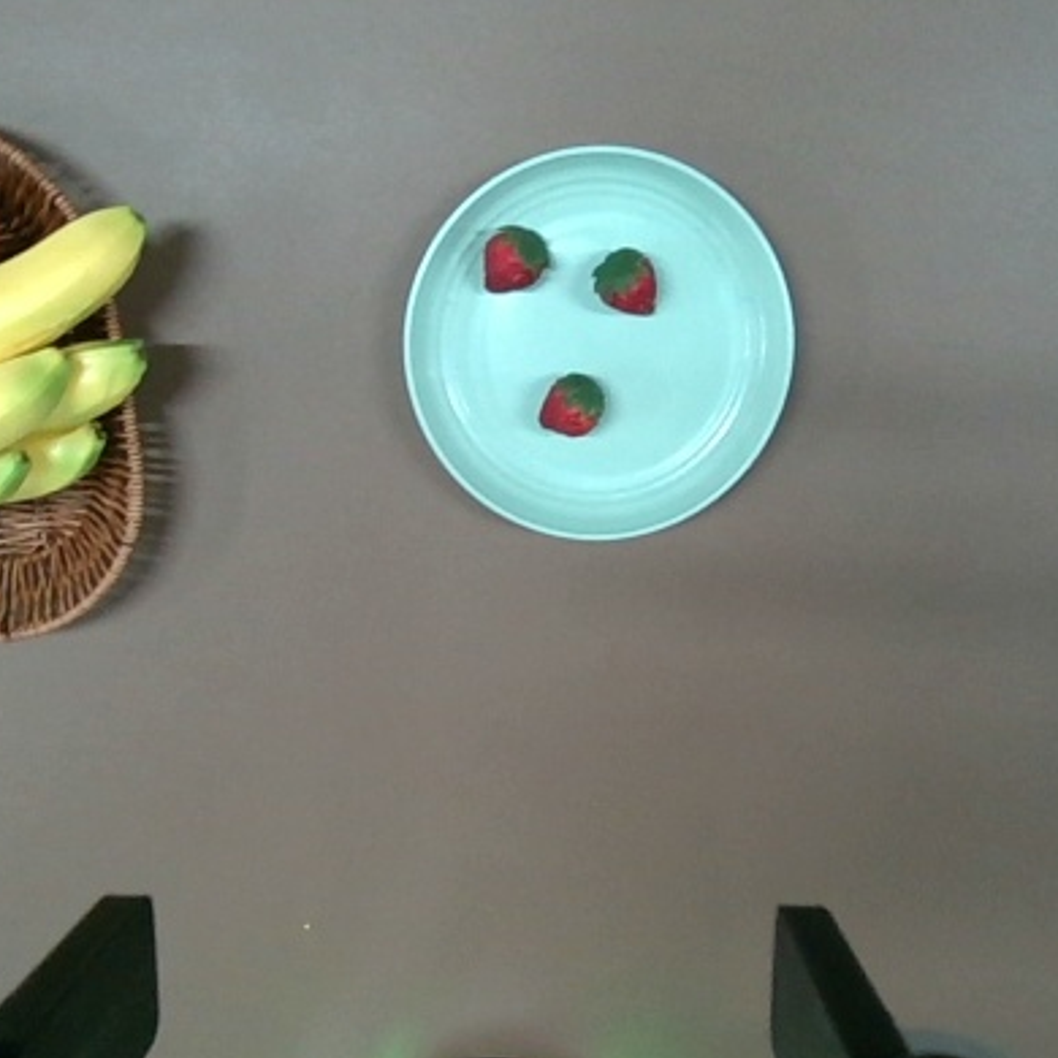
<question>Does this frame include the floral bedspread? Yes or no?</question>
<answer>no</answer>
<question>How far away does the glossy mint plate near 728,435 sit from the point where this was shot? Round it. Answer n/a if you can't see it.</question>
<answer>22 inches</answer>
